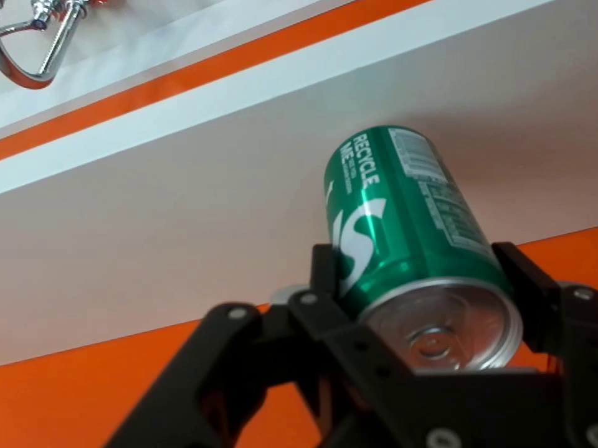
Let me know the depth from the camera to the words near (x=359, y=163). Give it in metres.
0.18
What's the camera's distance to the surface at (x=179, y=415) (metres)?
0.09
